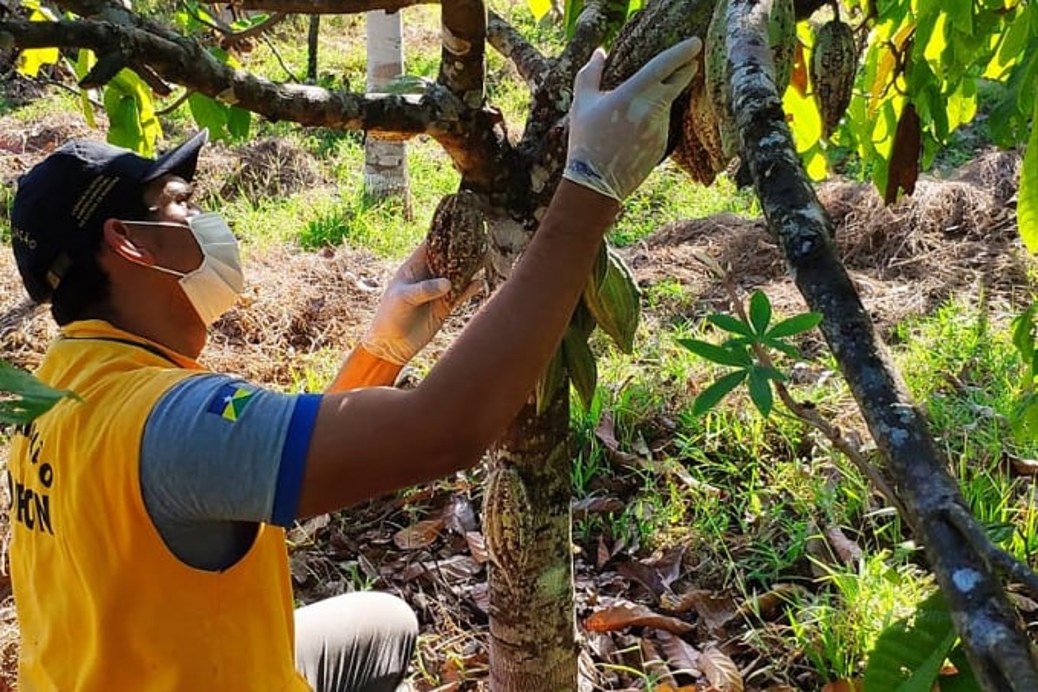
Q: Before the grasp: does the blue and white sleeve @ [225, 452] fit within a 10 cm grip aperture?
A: no
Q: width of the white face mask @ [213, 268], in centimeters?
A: 14.5
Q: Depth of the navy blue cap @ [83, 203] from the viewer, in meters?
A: 1.904
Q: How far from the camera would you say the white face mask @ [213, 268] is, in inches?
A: 79.1
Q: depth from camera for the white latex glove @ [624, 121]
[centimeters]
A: 165.6
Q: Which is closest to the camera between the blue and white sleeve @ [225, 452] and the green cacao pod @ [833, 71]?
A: blue and white sleeve
